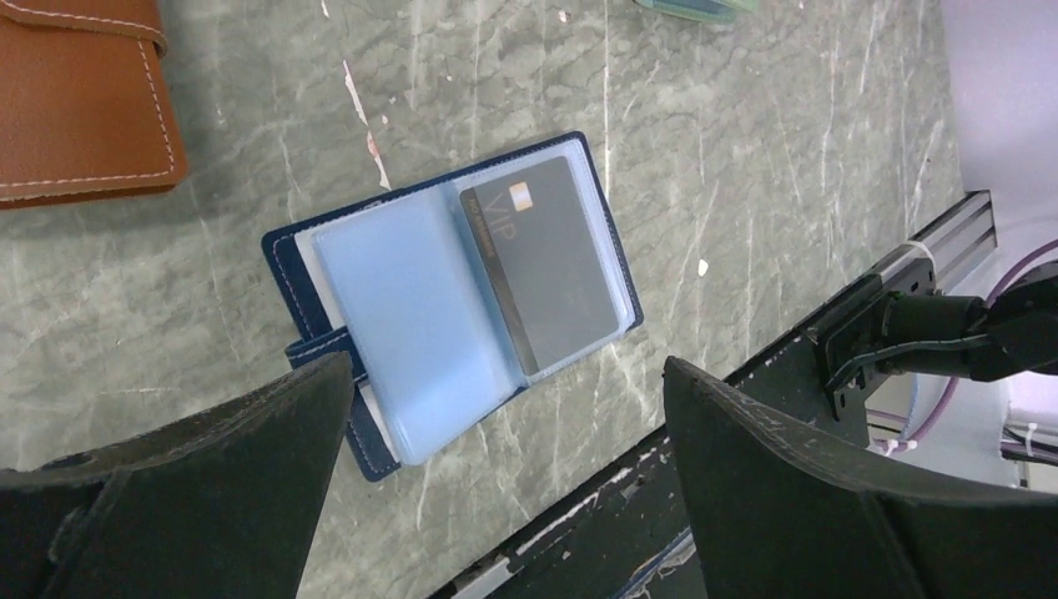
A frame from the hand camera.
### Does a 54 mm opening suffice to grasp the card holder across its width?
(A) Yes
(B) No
B

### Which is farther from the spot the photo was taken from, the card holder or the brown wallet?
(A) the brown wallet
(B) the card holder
B

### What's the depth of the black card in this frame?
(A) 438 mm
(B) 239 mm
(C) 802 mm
B

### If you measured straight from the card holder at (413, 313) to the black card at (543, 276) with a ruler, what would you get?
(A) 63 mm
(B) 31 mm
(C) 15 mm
A

